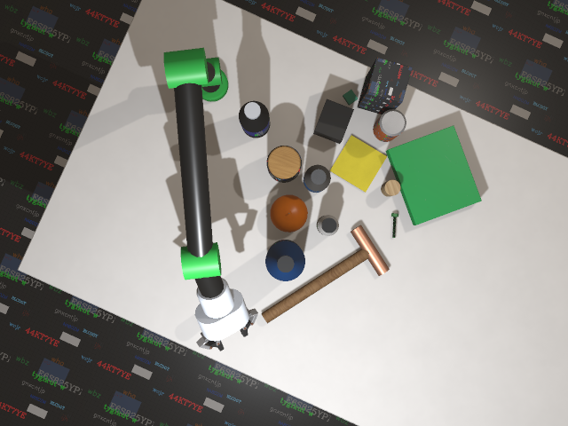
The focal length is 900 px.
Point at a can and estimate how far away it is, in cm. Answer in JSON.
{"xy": [390, 125], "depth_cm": 175.9}
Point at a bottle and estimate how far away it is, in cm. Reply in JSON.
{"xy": [255, 119], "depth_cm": 168.7}
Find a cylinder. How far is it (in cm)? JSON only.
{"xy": [390, 188], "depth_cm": 182.0}
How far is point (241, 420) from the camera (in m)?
2.67
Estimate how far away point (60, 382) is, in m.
2.67
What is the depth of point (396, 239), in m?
1.89
